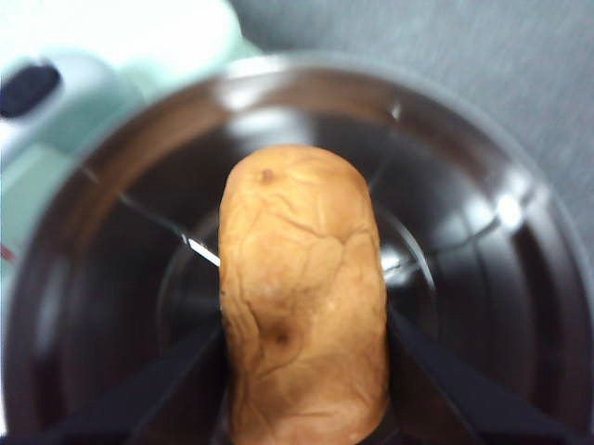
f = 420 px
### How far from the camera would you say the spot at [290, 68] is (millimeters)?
Depth: 118mm.

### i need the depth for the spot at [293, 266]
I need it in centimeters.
It's about 10.2cm away.

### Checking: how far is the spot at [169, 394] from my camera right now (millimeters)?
Approximately 78mm.

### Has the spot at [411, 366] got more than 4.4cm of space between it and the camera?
yes

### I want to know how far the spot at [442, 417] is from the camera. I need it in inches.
Looks like 3.1in.

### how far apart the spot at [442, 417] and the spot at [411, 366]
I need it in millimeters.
Around 15mm, point to point.

